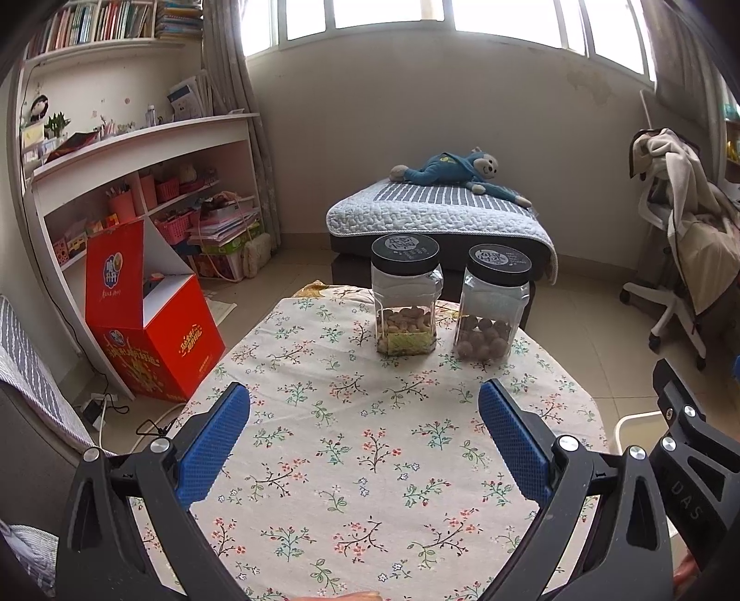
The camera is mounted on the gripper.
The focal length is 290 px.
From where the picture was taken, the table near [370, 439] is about 32.3 cm away.
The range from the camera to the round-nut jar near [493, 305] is 35.2 cm.
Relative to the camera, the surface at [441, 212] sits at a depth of 63.6 cm.
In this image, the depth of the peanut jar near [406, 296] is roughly 37.4 cm.
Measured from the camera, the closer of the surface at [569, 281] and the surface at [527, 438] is the surface at [527, 438].
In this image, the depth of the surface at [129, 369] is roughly 60.3 cm.
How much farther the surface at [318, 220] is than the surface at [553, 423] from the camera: 106.4 cm.
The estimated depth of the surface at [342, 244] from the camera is 73.7 cm.
